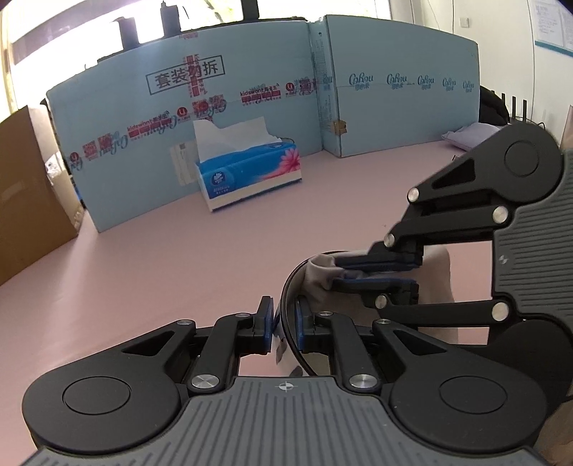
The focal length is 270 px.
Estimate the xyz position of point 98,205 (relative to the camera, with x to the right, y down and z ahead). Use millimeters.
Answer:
(-323, -60, 378)

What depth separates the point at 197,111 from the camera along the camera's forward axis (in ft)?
1.287

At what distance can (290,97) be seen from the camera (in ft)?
1.475

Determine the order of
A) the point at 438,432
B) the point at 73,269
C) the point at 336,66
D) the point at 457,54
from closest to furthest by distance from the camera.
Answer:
the point at 438,432
the point at 73,269
the point at 336,66
the point at 457,54

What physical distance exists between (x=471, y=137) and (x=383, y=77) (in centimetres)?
25.1

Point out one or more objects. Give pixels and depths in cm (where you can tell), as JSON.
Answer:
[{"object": "pink table", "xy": [179, 258], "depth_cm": 30.9}, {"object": "bowl", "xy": [287, 298]}]

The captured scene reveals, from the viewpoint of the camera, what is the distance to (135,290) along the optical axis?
27.2cm

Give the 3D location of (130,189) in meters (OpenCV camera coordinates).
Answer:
(-0.266, -0.088, 0.398)

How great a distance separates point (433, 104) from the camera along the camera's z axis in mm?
481

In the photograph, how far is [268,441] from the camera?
0.039 m

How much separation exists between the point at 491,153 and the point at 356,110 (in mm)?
409

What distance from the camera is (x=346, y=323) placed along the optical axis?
108mm

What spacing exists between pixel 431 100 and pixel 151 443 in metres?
0.666

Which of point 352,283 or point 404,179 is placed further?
point 404,179

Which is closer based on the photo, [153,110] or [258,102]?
[153,110]

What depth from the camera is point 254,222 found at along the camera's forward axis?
348 mm

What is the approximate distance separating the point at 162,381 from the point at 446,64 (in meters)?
0.713

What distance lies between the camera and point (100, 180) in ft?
1.186
